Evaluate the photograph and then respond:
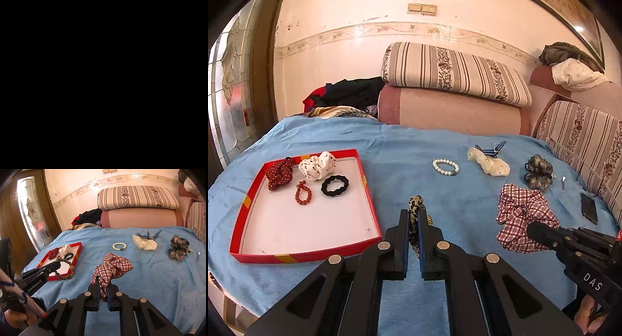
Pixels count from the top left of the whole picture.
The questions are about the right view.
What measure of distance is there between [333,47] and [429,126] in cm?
82.9

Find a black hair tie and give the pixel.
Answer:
(335, 184)

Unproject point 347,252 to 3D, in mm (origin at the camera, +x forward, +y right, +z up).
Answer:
(172, -85, -102)

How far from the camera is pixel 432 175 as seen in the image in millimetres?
365

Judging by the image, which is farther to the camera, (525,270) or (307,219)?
(307,219)

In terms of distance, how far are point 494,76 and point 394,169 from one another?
676 millimetres

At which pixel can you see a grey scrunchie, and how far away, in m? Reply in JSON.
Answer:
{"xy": [539, 173], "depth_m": 0.352}

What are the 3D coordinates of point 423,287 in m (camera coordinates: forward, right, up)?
(0.156, 0.012, -0.138)

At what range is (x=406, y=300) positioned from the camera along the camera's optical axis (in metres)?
0.140

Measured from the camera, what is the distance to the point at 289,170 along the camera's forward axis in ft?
0.868

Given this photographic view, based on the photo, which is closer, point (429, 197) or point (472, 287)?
point (472, 287)

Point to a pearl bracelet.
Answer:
(445, 167)

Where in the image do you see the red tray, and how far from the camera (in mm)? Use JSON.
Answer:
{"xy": [371, 207], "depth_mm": 233}

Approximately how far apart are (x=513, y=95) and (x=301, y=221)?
2.900 ft

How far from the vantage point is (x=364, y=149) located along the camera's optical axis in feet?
1.416

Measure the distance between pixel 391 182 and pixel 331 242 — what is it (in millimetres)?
175

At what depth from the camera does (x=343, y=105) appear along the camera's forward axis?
63.8 cm

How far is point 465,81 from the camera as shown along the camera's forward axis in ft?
1.875

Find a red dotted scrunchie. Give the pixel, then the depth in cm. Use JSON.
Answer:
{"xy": [280, 173], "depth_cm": 25.1}

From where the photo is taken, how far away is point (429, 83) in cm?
58.0

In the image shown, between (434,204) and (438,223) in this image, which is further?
(434,204)

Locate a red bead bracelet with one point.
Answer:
(303, 193)

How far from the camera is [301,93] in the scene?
82.3 centimetres
